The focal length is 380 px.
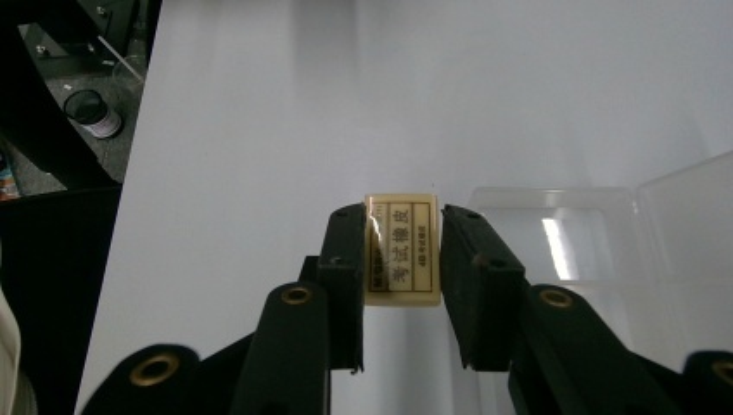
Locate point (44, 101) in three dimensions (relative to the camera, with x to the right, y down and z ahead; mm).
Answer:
(-302, -99, 350)

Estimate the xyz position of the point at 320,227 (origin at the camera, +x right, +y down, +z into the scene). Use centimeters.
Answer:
(-2.2, 1.0, 18.4)

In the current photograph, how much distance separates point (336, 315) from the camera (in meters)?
0.07

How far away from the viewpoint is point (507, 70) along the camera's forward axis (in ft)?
0.72

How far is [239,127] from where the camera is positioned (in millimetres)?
208

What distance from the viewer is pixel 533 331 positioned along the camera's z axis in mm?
60

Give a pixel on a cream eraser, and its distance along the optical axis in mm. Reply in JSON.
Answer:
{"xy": [401, 251], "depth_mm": 89}

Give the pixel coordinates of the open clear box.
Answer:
[554, 237]

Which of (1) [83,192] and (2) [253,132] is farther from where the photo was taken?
(1) [83,192]

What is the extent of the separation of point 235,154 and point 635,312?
20.7cm

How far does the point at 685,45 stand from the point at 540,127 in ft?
0.37

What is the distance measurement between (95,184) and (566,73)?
51.6 cm

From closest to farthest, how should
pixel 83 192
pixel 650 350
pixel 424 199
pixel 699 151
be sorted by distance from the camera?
pixel 424 199, pixel 650 350, pixel 699 151, pixel 83 192

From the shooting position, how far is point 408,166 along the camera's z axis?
0.20 metres

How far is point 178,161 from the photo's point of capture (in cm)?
20.0

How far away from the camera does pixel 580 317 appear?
60mm

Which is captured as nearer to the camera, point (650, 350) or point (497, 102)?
point (650, 350)

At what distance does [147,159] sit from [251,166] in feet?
0.19

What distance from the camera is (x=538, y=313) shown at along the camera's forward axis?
0.199 feet
